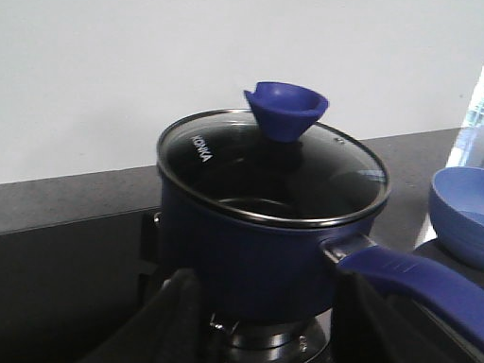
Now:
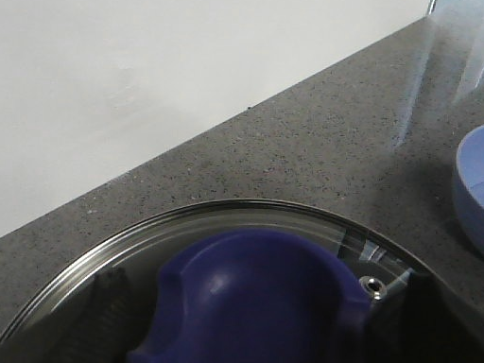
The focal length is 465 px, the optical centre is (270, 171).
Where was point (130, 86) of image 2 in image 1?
[239, 100]
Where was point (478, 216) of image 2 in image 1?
[439, 210]
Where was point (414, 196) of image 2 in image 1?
[409, 212]
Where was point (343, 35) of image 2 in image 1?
[388, 118]
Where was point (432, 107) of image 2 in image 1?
hidden
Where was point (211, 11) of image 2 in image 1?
[298, 70]
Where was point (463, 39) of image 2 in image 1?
out of view
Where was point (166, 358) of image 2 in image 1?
moved
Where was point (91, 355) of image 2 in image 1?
on the gripper
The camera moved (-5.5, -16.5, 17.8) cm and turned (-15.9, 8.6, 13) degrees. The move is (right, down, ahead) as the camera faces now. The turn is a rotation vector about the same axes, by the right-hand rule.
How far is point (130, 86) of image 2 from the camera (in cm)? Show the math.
In image 1: (239, 100)
Lens distortion: small
With the camera's turn undone = (239, 100) rotated by (15.9, -8.6, -13) degrees = (129, -26)
Parallax in y = -26 - 86 = -112 px
Pixels from centre = -26 - 171 = -197 px
Depth = (focal length × move down - pixels from centre × move ahead) / parallax = (465 × (-16.5) - (-197) × 17.8) / (-112) = (-7672.5 - (-3506.6)) / (-112) = -4165.9 / (-112) = 37.2 cm
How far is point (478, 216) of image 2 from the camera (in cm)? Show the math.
In image 1: (439, 210)
Lens distortion: small
With the camera's turn undone = (439, 210) rotated by (15.9, -8.6, -13) degrees = (357, 51)
Parallax in y = 51 - 216 = -165 px
Pixels from centre = 51 - 171 = -120 px
Depth = (focal length × move down - pixels from centre × move ahead) / parallax = (465 × (-16.5) - (-120) × 17.8) / (-165) = (-7672.5 - (-2136)) / (-165) = -5536.5 / (-165) = 33.6 cm
